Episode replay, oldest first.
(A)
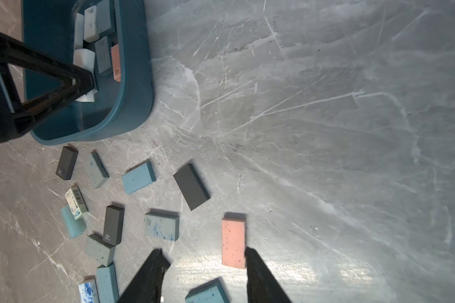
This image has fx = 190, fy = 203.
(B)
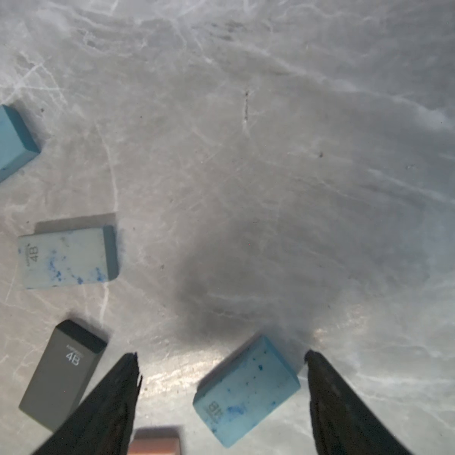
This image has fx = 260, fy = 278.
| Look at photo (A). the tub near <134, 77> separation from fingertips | 178 millimeters |
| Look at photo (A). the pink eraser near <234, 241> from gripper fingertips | 108 millimeters |
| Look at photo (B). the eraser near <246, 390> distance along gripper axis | 6 millimeters |
